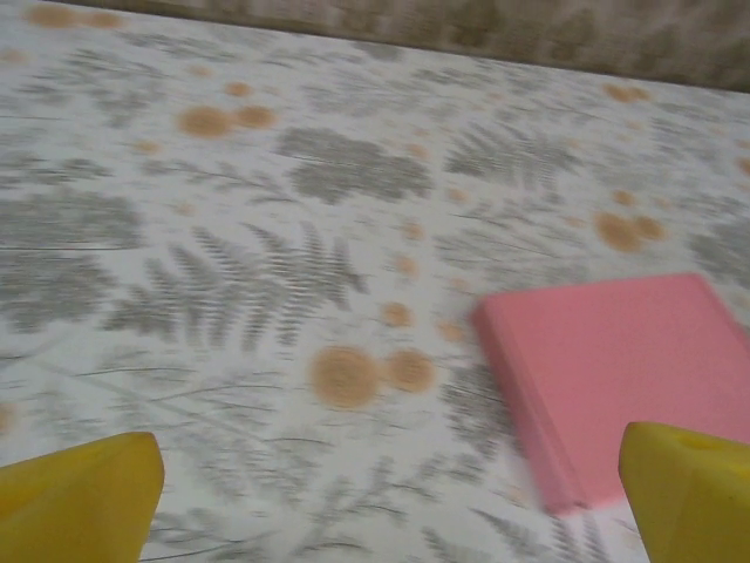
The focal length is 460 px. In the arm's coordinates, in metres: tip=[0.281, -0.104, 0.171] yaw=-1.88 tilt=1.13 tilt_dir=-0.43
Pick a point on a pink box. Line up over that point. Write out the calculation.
Pink box: pixel (592, 358)
Going straight down, the gripper lands at: (305, 553)
Offset right in the image ≈ 0.166 m
Offset up in the image ≈ 0.107 m
Image right, in the arm's axes = (cos(yaw), sin(yaw)) = (cos(-1.88), sin(-1.88)) = (-0.304, -0.953)
Image up, in the arm's axes = (-sin(yaw), cos(yaw)) = (0.953, -0.304)
Move = offset right * image right + offset up * image up = 0.166 * (-0.304, -0.953) + 0.107 * (0.953, -0.304) = (0.052, -0.191) m
Target = tip + move = (0.281, -0.104) + (0.052, -0.191) = (0.333, -0.295) m
Distance to move = sqrt(0.052^2 + (-0.191)^2) = 0.198 m
Lined up already (within 0.02 m)? 0.198 >= 0.02, so no
